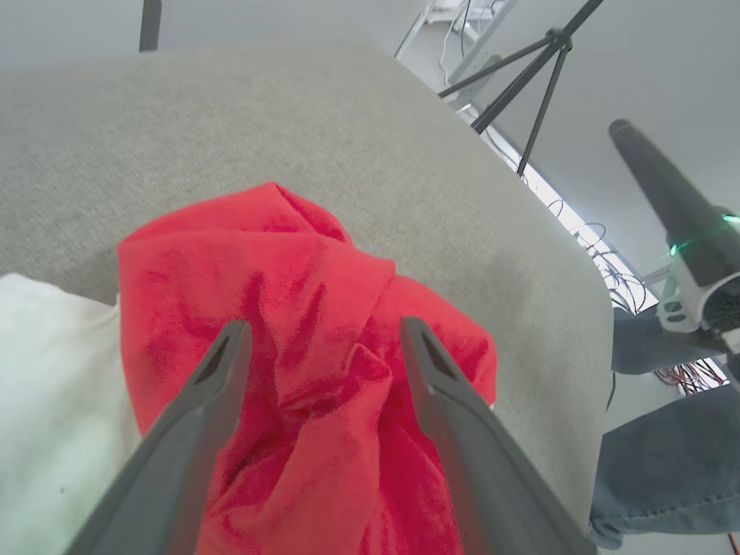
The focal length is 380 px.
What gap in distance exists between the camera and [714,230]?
184mm

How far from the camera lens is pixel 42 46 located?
318 millimetres

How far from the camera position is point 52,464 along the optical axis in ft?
0.407

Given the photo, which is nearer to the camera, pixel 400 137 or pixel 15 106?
pixel 15 106

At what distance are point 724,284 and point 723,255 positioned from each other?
0.017 metres

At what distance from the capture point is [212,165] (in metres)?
0.238

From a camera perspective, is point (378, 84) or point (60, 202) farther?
point (378, 84)

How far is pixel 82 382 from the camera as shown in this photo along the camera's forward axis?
0.462 feet

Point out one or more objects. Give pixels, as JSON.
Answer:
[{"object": "denim-clad leg", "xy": [687, 470]}]

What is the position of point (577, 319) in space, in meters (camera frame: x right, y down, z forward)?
(0.202, 0.041, 0.393)

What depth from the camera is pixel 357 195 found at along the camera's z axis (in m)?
0.301

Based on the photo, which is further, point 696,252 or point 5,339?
point 696,252

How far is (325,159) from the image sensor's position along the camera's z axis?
1.002 feet

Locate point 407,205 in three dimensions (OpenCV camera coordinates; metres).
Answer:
(0.031, -0.062, 0.330)

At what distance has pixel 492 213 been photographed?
0.404 m

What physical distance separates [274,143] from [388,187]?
103 mm

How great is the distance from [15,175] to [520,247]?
15.78 inches

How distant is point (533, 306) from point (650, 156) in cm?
18.2
